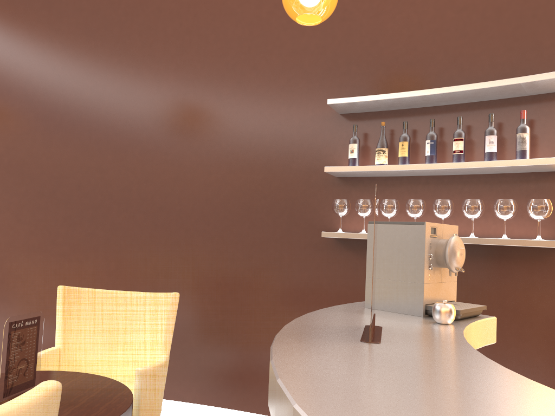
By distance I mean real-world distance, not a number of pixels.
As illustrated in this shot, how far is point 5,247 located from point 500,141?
374 centimetres

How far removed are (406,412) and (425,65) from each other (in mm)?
2784

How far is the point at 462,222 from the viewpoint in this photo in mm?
2917

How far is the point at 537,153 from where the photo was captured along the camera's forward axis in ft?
8.90

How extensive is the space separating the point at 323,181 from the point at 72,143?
2.09 meters

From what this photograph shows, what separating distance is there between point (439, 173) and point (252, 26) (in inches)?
71.1

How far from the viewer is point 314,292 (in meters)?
3.34

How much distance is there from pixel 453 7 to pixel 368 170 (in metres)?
1.18

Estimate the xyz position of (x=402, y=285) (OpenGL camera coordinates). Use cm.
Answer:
(46, -29, -178)

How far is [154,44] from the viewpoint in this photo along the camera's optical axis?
12.6 ft

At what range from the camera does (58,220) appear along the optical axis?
12.7ft

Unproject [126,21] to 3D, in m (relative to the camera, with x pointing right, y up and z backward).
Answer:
(-1.23, 1.51, -3.91)

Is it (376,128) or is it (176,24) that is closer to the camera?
(376,128)

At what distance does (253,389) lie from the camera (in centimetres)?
344

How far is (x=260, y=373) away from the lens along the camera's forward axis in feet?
11.3

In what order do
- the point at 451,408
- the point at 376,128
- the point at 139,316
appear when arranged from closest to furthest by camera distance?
the point at 451,408 < the point at 139,316 < the point at 376,128

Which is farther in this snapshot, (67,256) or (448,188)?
(67,256)

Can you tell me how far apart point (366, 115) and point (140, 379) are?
7.07 feet

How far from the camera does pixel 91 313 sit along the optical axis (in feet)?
9.46

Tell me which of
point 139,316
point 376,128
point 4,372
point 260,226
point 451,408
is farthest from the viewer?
point 260,226

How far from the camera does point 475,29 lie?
2.96 metres

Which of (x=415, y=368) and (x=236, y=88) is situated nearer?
(x=415, y=368)

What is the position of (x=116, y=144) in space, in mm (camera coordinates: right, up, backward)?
(-1286, 505, -3845)
